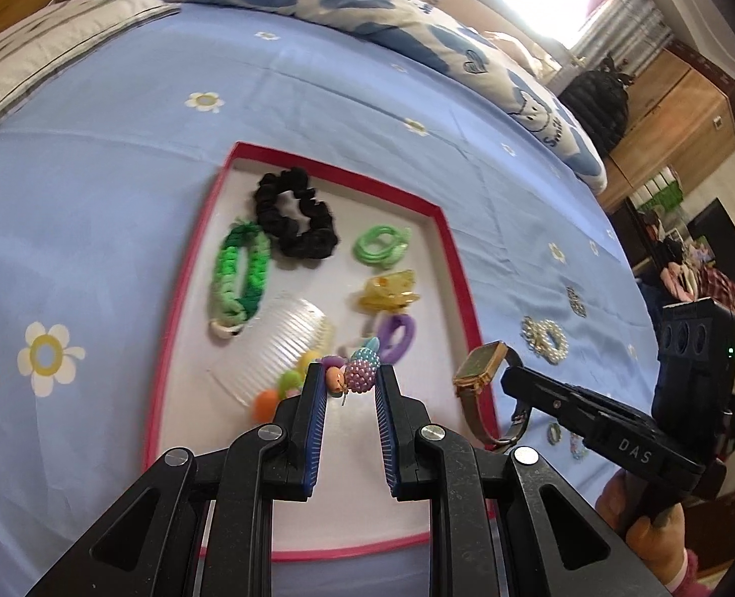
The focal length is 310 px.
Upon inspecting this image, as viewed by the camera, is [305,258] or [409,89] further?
[409,89]

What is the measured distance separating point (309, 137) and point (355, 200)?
0.105 meters

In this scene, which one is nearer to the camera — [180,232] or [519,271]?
[180,232]

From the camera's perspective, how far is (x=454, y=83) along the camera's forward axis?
682mm

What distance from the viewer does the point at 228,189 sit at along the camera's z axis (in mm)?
221

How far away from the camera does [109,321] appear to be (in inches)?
5.28

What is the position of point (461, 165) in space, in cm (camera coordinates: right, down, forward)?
(15.1, -20.8, 44.3)

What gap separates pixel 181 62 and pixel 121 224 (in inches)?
12.21

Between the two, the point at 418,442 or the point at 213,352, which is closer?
the point at 418,442

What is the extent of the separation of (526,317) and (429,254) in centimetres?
14.8

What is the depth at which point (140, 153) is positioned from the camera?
19.5cm

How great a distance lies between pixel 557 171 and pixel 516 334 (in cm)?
83.8

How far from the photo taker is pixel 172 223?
185 millimetres

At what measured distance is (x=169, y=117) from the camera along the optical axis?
0.752 ft

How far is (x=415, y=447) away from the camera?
77 mm

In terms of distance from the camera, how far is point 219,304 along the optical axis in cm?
16.6

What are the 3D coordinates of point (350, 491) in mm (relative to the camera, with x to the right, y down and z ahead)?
(-8, 113, 157)

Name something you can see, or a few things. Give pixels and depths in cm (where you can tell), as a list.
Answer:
- beaded charm [359,372]: 11.9 cm
- watch [480,367]: 15.0 cm
- black scrunchie [296,221]
- red-rimmed tray [457,271]: 26.9 cm
- silver brooch [576,301]: 44.2 cm
